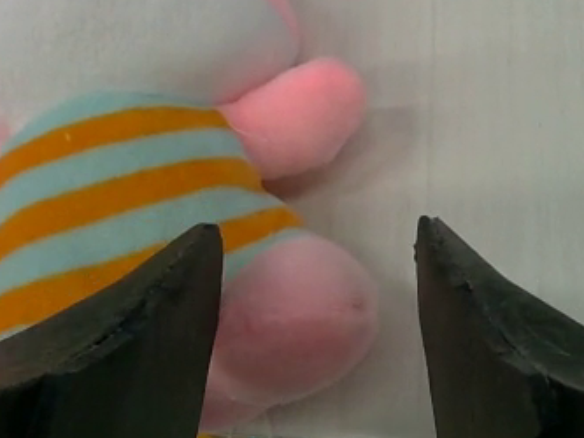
Comparing how far the point at (558, 118) and the point at (251, 347) are from the camera, the farther is the point at (558, 118).
Comparing the point at (481, 330) with the point at (251, 324), the nearer to the camera is the point at (481, 330).
From where the picture was taken, the point at (97, 176) is about 0.162 meters away.
